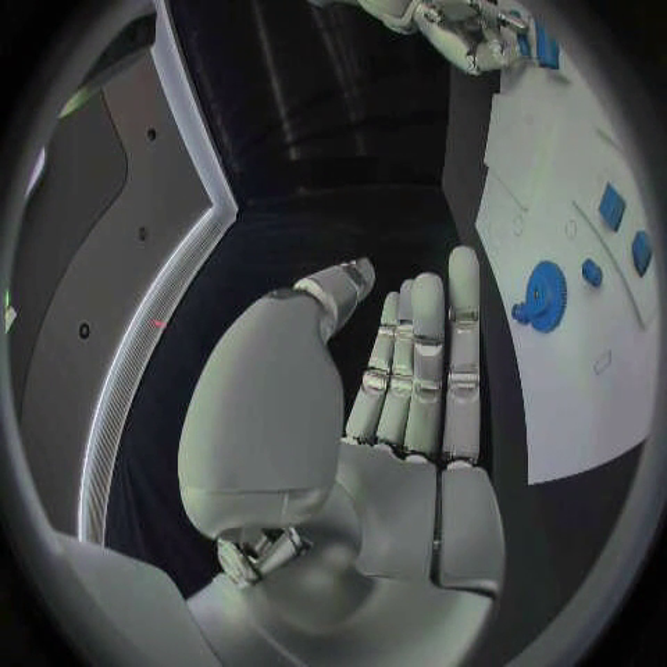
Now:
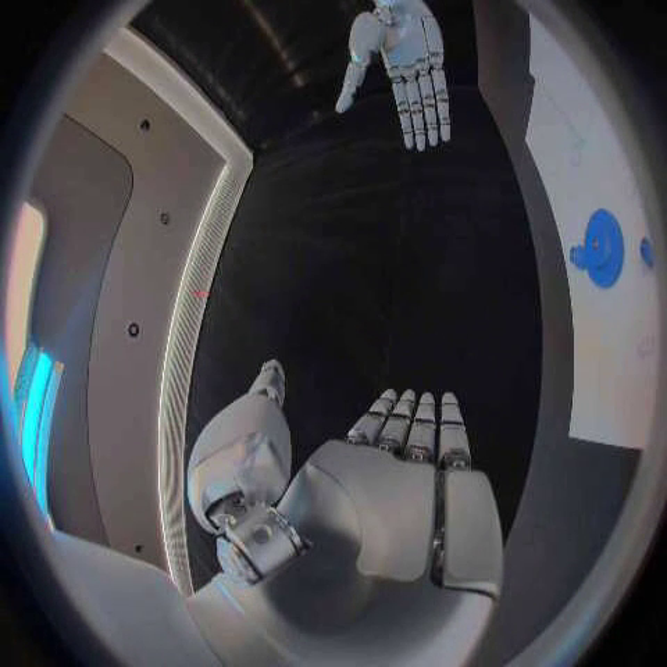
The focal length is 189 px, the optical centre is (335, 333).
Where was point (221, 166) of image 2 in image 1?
[207, 207]
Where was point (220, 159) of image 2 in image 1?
[208, 200]
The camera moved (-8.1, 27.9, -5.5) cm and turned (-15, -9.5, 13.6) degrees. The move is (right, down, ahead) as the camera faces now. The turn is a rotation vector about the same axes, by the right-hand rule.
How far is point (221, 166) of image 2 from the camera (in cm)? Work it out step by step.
Same point in image 1: (207, 207)
Lens distortion: too large to triangulate
Depth by eye ≈ 122.8 cm
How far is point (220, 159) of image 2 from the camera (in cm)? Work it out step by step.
Same point in image 1: (208, 200)
Lens distortion: too large to triangulate
Depth by eye ≈ 121.2 cm
